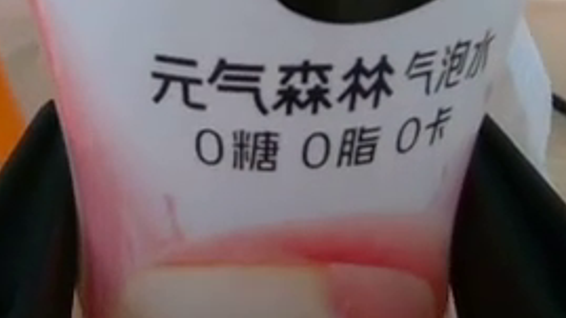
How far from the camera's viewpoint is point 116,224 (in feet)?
0.27

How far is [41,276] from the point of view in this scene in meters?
0.08

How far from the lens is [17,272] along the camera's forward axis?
0.275 ft

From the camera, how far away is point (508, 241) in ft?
0.31

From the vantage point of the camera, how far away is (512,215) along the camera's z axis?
97mm

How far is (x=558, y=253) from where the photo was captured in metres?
0.09

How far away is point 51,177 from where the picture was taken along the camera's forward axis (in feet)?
0.32

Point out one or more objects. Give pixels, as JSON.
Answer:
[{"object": "pink bottle", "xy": [295, 184]}]

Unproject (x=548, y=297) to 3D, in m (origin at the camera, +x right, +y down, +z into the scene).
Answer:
(0.031, 0.016, 0.086)

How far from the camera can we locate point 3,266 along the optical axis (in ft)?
0.28
